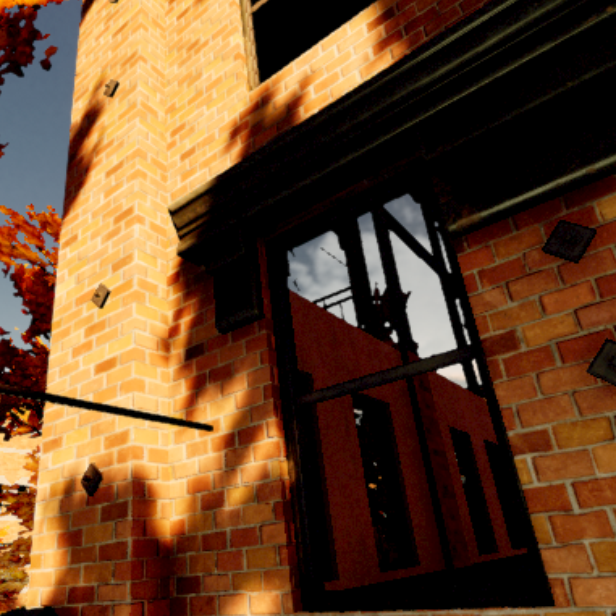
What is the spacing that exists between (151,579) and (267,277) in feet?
5.49

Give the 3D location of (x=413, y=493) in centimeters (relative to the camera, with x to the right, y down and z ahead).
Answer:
(125, 229, 642)

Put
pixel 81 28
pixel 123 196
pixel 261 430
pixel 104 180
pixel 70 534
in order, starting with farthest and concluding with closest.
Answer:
pixel 81 28, pixel 104 180, pixel 123 196, pixel 70 534, pixel 261 430

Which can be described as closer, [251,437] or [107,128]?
[251,437]

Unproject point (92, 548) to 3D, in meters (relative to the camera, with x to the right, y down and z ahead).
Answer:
(-1.13, 1.26, 2.58)

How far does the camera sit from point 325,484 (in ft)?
16.0

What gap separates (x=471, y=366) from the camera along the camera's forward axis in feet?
40.0

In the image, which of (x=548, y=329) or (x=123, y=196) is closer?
(x=548, y=329)

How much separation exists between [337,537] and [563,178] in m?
3.77

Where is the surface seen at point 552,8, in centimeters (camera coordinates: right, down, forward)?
(94, -117, 216)

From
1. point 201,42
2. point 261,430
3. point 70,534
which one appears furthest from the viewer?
point 201,42

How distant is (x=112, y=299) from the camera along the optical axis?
10.4 feet

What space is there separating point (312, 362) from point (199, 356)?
2592 millimetres

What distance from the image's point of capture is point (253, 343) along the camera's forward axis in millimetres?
2735

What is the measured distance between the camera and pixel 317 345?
18.5ft

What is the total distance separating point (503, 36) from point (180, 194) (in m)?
2.14

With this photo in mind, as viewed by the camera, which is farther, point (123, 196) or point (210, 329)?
point (123, 196)

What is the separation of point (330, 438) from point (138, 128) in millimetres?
3355

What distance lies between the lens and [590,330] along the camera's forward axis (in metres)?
1.89

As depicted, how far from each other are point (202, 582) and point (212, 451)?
0.62 m

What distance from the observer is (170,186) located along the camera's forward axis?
3617mm

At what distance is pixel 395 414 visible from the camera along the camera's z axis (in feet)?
22.3

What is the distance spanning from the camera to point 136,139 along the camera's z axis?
359 cm
